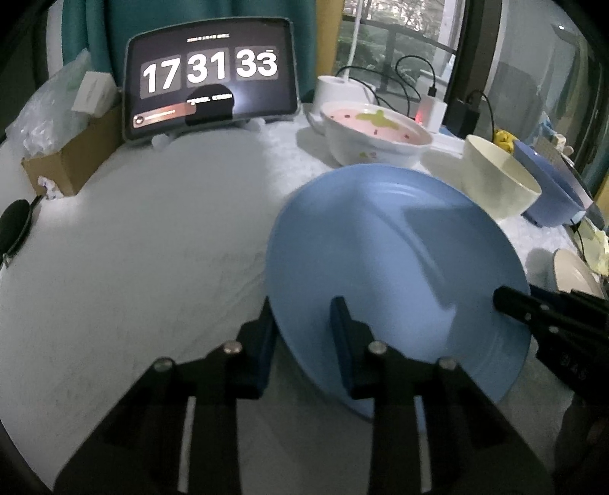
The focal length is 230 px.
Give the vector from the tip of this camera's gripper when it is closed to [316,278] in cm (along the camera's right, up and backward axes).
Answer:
(0.9, 1.6, -0.4)

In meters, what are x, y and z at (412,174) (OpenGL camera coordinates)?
(0.098, 0.063, -0.186)

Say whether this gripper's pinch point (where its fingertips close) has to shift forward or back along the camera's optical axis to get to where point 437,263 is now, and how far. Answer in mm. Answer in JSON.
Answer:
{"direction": "forward", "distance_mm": 23}

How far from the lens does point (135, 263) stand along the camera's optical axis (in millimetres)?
135

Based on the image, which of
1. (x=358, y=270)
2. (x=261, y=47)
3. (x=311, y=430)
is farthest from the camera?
(x=261, y=47)

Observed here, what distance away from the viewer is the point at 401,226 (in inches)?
6.75

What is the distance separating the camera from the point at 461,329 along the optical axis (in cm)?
12.0

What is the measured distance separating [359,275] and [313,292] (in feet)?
0.11

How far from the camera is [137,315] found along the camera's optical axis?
0.11 metres

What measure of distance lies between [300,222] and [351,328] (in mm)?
79

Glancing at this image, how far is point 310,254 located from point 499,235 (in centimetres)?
16.3

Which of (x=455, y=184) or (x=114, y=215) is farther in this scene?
(x=455, y=184)

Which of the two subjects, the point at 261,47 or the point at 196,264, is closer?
the point at 196,264

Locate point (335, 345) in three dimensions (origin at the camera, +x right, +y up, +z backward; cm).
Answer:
(1.5, -4.6, -10.1)

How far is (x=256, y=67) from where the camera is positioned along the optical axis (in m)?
0.25

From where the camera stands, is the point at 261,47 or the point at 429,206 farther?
the point at 261,47

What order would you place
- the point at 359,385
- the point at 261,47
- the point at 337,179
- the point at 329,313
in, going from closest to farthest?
the point at 359,385 → the point at 329,313 → the point at 337,179 → the point at 261,47

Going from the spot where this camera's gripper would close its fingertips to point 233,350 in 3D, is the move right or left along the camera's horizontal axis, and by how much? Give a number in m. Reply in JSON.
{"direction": "left", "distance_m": 0.025}

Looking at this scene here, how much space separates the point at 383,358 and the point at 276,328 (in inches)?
1.99

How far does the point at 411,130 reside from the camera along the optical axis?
0.736ft

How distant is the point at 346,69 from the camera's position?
0.27 m

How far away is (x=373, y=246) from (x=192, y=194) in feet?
0.51

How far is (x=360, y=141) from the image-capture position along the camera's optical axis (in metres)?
0.18

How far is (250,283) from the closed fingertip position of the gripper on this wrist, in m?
0.03

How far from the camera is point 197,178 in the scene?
199 mm

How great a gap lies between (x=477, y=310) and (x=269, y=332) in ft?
0.47

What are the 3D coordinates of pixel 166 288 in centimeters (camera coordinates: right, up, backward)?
(-8.6, -2.7, -12.7)
